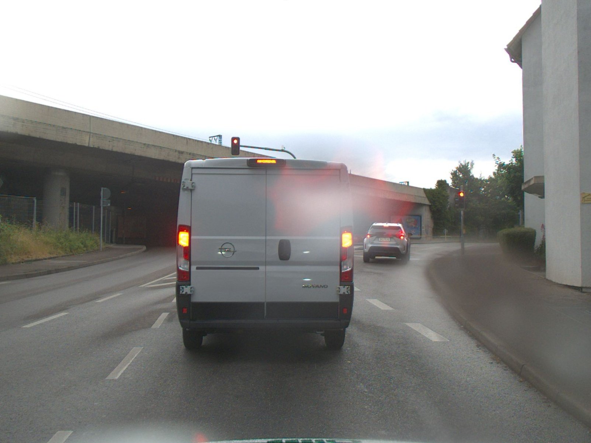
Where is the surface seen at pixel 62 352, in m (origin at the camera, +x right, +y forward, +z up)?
(-2.81, 7.16, -1.51)

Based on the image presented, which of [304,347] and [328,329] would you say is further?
[304,347]

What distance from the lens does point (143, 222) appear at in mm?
72838

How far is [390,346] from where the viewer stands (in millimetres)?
7856

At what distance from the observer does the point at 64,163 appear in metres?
35.9

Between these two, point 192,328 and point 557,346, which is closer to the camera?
point 192,328

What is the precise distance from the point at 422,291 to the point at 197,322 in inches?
335

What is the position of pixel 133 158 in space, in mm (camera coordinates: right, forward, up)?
(-10550, 38700, 3928)

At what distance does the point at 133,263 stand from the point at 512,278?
565 inches

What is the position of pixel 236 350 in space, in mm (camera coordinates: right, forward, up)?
(-653, 6551, -1356)

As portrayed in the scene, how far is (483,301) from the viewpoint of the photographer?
11.1 meters

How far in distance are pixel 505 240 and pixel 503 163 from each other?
13.3 m

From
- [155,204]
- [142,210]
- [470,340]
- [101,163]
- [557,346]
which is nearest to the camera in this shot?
[557,346]

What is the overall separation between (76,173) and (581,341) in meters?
36.7

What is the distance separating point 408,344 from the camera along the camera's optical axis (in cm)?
769

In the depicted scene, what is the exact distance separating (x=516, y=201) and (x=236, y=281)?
31.5m

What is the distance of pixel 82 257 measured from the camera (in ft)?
83.5

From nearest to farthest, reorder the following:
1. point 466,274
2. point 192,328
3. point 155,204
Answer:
point 192,328 → point 466,274 → point 155,204

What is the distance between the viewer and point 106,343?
7.65 m

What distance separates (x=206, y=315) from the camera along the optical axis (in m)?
6.54

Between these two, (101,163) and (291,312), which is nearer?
(291,312)

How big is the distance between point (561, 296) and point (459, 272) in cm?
594

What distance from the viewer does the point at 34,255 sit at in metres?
22.6
